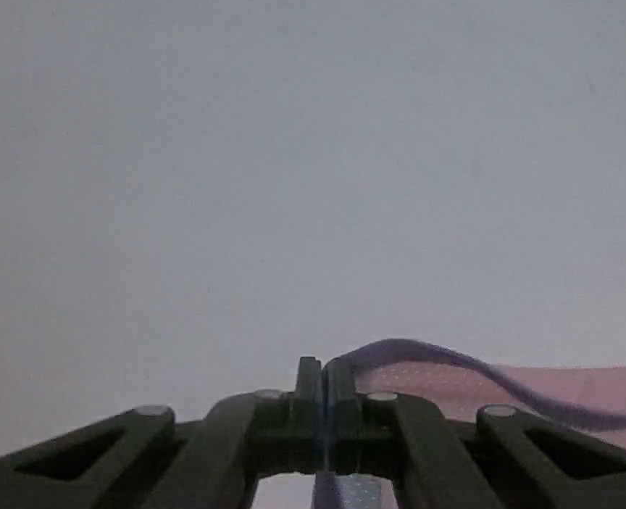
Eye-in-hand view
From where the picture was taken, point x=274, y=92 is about 95.6 cm away.
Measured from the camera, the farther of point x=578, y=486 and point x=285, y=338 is point x=285, y=338.
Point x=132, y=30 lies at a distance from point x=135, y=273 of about 48.7 cm.
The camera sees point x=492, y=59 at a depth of 103.3 cm.
